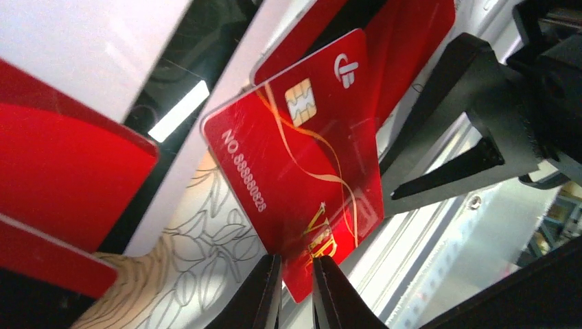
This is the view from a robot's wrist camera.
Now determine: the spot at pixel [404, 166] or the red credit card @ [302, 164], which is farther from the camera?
Out of the spot at pixel [404, 166] and the red credit card @ [302, 164], the one further from the camera is the spot at pixel [404, 166].
